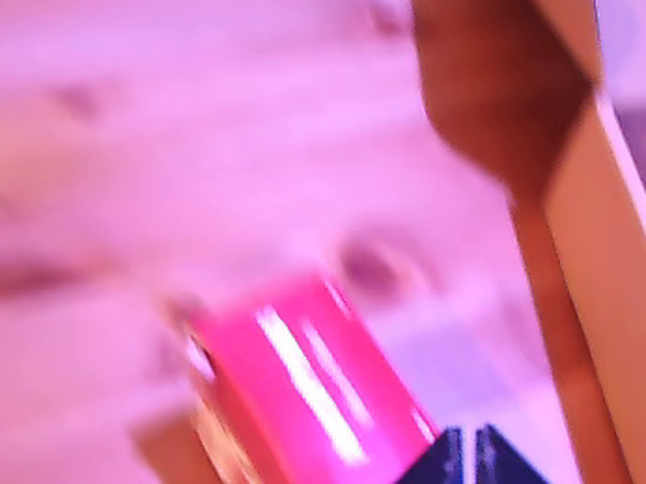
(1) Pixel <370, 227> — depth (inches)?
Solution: 13.3
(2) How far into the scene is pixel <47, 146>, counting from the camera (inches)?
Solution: 13.7
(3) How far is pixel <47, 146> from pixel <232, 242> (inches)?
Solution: 3.3
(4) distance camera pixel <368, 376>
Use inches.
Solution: 8.8
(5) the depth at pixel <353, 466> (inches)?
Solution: 8.2
